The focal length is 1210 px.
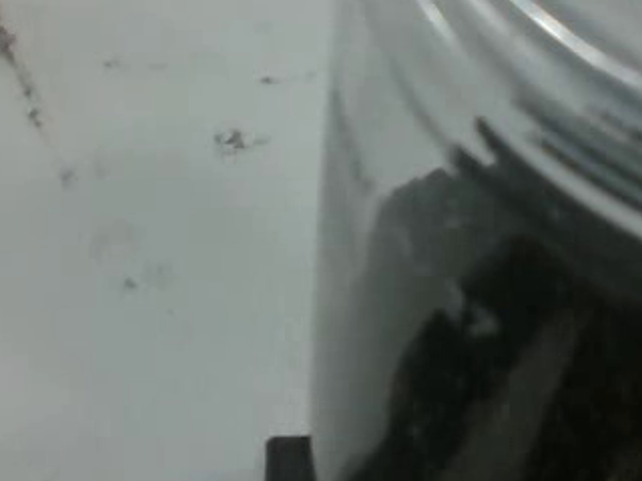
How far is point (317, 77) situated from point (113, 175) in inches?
2.07

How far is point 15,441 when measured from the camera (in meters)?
0.228

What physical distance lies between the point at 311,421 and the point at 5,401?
0.060 meters

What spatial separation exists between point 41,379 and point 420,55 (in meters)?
0.109

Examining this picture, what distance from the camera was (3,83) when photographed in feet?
0.884

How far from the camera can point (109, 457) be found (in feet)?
0.749

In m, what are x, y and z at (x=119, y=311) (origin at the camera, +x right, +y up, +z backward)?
(-0.041, -0.014, -0.244)

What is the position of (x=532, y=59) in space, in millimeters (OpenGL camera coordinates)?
(47, 40, -273)

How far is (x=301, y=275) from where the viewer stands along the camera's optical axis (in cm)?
25.2

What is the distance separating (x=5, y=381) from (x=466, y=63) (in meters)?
0.121

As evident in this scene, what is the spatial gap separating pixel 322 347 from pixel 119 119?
7.0cm

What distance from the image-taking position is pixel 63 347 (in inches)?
9.41

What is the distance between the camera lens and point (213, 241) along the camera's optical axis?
0.834ft

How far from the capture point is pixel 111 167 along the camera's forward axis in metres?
0.261

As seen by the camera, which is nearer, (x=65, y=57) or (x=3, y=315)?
(x=3, y=315)

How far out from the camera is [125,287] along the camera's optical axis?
0.247 m

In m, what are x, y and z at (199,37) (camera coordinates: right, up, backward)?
(-0.028, 0.047, -0.281)

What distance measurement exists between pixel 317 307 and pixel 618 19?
99 millimetres

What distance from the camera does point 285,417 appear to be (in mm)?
236
